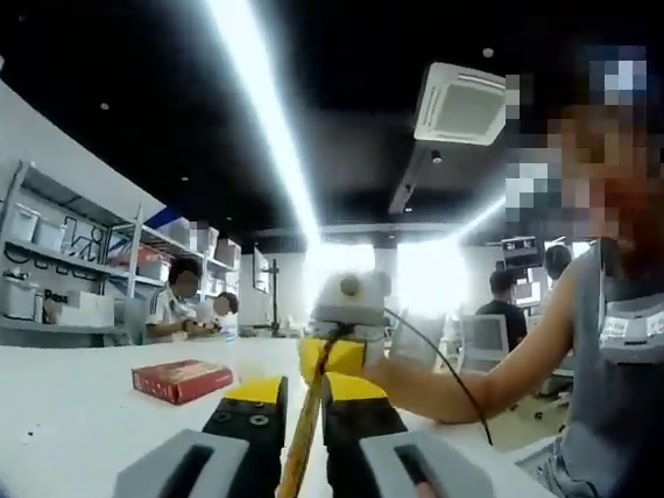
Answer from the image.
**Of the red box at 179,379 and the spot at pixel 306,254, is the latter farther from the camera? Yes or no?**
Yes.

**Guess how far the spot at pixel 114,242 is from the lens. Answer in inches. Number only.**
84.8

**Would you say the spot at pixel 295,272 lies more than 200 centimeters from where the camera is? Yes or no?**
Yes.

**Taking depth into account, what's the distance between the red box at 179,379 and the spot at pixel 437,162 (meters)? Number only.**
3.171

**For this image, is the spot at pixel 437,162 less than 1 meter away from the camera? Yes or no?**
No.

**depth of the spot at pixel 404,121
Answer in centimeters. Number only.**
229.7

